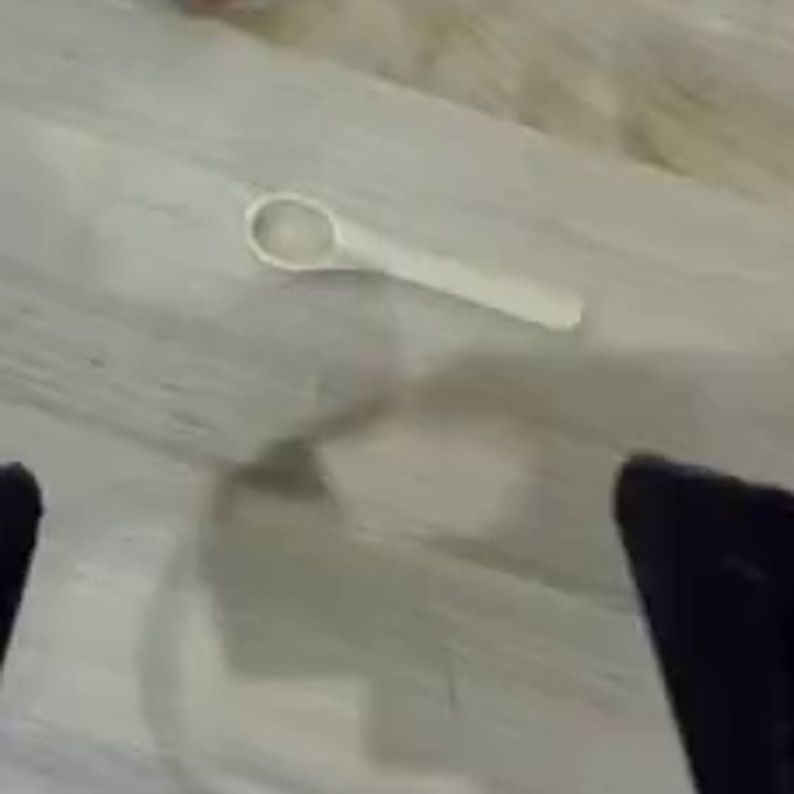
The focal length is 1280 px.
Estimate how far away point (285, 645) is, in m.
0.410
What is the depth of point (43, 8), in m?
0.415
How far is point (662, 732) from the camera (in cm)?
40.5
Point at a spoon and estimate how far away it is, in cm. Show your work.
Pixel: (403, 264)
Edges: (241, 221), (579, 296)
Apparent size = √((579 − 241)² + (296 − 221)²) = 346 px
True size ≈ 11.0 cm
Distance from the camera = focal length × true size / apparent size = 1280 × 11.0 / 346 = 40.7 cm
